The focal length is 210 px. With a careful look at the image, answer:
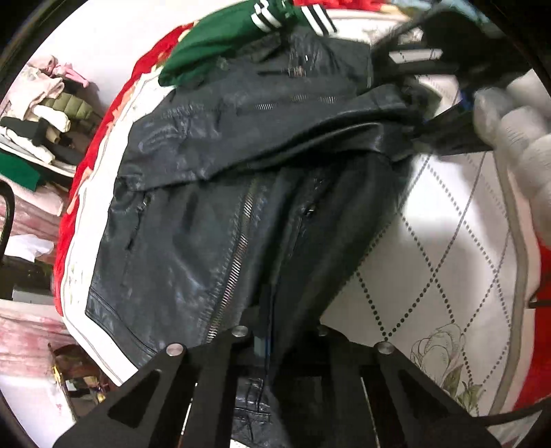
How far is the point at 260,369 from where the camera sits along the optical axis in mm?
65

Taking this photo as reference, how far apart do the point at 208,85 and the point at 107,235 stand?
0.950ft

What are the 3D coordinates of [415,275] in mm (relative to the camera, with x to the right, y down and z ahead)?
(102, 31, 127)

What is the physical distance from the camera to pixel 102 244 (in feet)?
0.840

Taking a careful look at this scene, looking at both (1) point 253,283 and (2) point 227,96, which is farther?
(2) point 227,96

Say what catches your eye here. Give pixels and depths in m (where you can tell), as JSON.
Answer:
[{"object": "white diamond-patterned bed cover", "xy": [447, 261], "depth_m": 0.120}, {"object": "red blanket", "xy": [72, 224]}, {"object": "black leather jacket", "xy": [214, 220], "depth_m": 0.193}]

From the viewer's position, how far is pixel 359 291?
0.140m

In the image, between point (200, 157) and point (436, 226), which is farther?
point (200, 157)

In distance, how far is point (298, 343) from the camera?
0.256 ft

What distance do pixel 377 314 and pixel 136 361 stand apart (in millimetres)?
283

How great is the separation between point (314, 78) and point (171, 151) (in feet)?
0.691

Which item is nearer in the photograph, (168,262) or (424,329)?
(424,329)

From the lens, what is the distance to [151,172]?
24.6 centimetres

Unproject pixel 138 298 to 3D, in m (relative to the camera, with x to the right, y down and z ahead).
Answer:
(-0.168, 0.080, 0.207)

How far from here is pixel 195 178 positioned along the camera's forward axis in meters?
0.218

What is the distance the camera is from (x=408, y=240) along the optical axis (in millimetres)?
135

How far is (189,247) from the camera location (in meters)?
0.196

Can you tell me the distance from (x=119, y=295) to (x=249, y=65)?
15.61 inches
